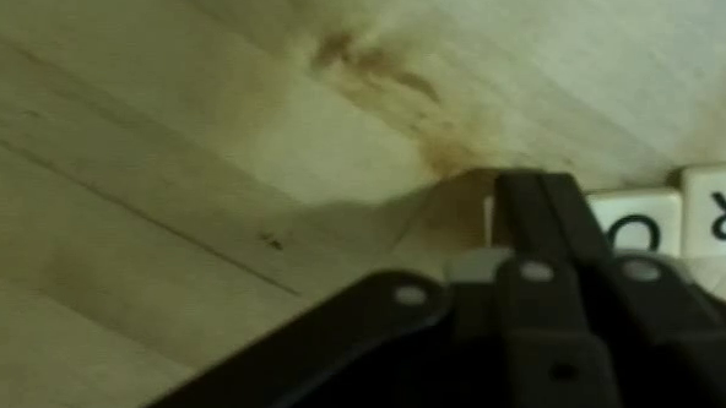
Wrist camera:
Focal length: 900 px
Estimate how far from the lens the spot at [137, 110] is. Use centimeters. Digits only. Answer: 16.6
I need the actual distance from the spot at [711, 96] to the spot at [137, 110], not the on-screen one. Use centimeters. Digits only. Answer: 10.6
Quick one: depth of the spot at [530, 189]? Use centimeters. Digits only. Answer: 15.7
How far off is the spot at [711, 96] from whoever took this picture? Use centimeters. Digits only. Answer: 16.5
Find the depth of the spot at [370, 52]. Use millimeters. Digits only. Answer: 160
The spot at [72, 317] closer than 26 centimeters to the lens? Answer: yep
